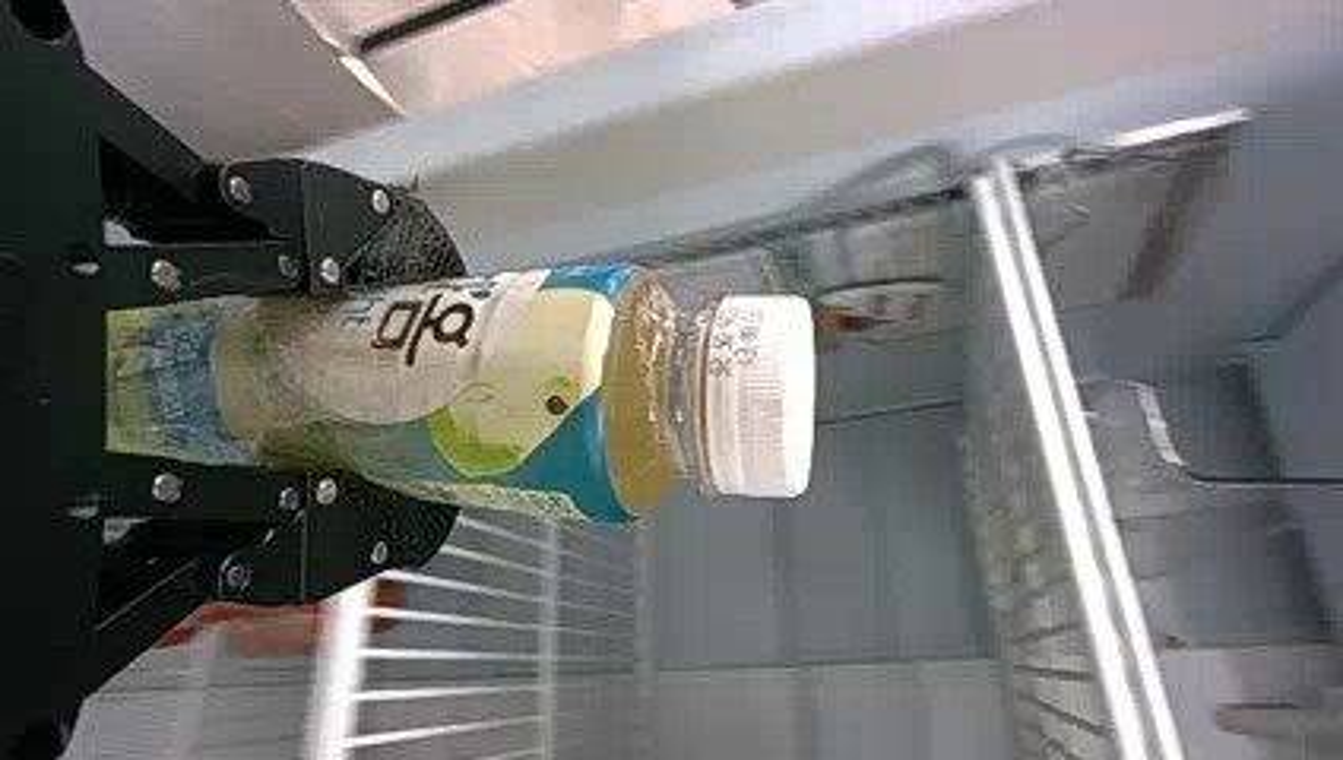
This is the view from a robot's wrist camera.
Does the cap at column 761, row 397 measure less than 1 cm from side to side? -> No.
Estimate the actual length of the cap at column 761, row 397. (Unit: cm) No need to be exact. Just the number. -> 4
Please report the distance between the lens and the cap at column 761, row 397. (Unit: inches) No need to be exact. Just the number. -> 5
